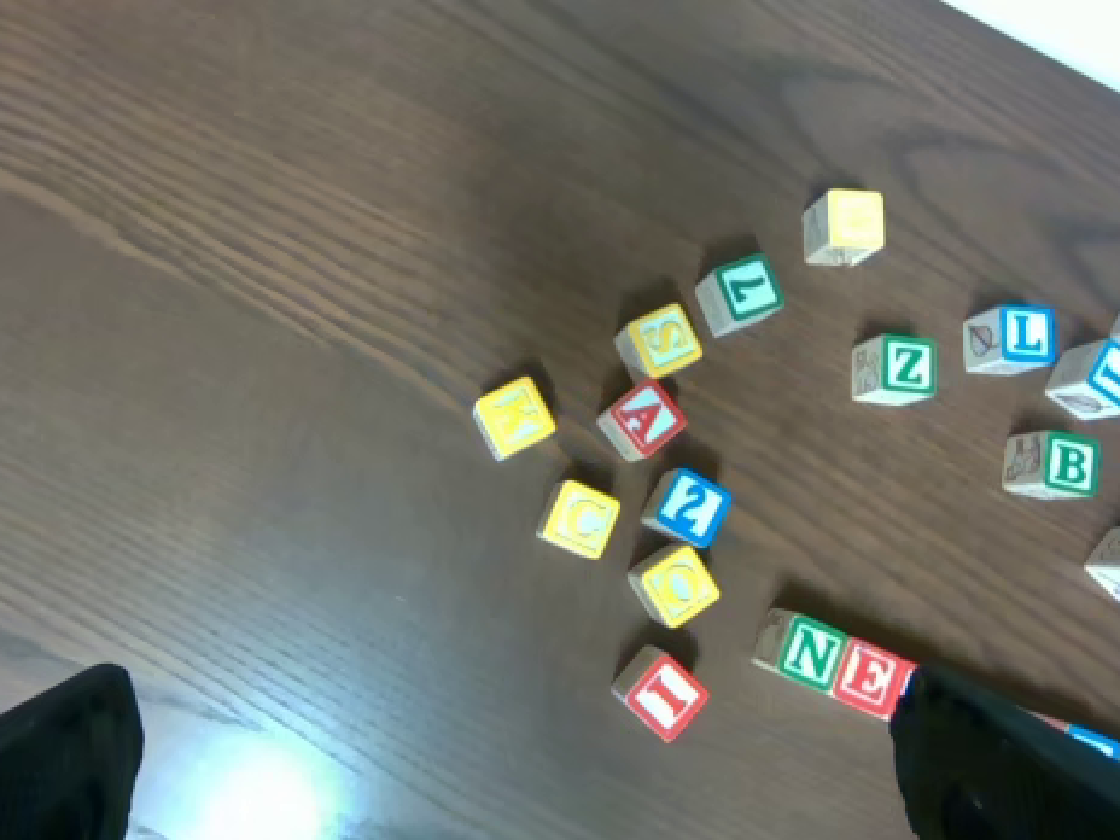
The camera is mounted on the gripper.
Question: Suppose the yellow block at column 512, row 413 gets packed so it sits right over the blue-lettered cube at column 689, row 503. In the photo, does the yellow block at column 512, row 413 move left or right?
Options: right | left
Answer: right

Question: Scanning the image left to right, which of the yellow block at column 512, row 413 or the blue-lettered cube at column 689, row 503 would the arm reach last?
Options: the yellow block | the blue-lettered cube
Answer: the blue-lettered cube

